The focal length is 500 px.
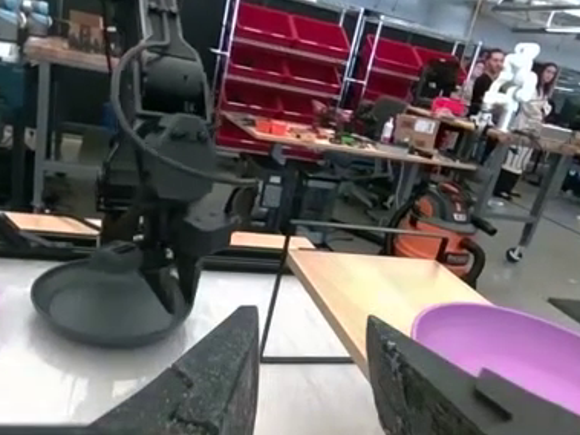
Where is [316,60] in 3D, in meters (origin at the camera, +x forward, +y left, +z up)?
(3.729, -0.185, 1.157)

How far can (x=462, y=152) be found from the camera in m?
3.590

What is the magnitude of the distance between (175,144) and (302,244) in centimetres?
54.0

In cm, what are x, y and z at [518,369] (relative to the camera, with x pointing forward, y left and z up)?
(36.5, -16.5, -11.1)

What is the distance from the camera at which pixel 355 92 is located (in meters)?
3.910

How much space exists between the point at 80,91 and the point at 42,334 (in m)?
2.831

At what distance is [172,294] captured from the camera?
56.2cm

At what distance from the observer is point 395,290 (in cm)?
48.4

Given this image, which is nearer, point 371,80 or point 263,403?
point 263,403

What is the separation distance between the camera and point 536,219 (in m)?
3.724

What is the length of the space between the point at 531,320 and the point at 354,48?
12.235 ft

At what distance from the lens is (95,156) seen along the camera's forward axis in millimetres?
2892

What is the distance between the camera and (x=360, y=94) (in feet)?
12.812

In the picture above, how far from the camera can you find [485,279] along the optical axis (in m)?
3.246

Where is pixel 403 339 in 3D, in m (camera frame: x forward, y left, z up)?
(0.090, -0.020, -0.022)

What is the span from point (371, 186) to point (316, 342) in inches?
132.32

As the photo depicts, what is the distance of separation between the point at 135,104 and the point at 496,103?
3296 millimetres

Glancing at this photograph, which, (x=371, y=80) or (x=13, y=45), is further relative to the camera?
(x=371, y=80)

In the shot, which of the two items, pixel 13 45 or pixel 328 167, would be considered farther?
pixel 328 167

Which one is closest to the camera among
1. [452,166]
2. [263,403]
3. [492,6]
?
[263,403]

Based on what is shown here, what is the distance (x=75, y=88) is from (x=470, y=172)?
2.649 metres

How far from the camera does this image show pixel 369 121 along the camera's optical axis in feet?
11.642

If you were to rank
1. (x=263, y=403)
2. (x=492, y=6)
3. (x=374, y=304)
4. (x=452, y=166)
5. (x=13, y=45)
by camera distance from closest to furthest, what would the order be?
1. (x=374, y=304)
2. (x=263, y=403)
3. (x=13, y=45)
4. (x=452, y=166)
5. (x=492, y=6)
